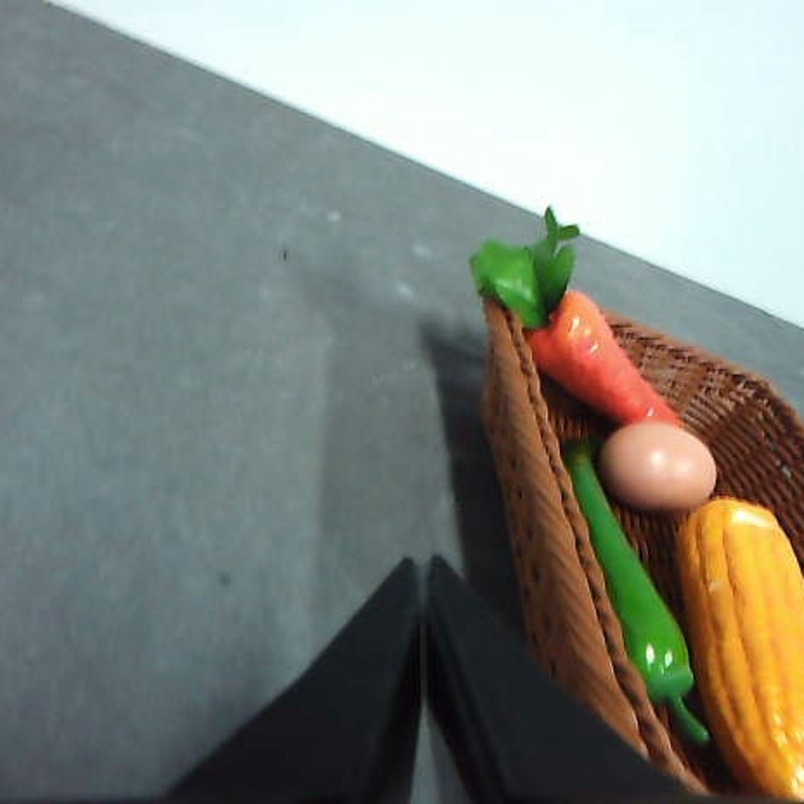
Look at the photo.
Of the two objects the brown wicker basket at (550, 546) and the green pepper at (631, 583), which is at the smaller distance from the gripper's fingertips?
brown wicker basket

If the gripper stays where it is, which is closer to its fingertips, the pinkish egg at (657, 466) or the corn at (752, 641)?
corn

what's the camera-frame offset from the red-orange carrot at (600, 356) to the brown wicker basket at (550, 546) (left/right, up/down, forward/back)? In centimetres, please.
left: 4.7, then down: 6.8, then back: 13.5

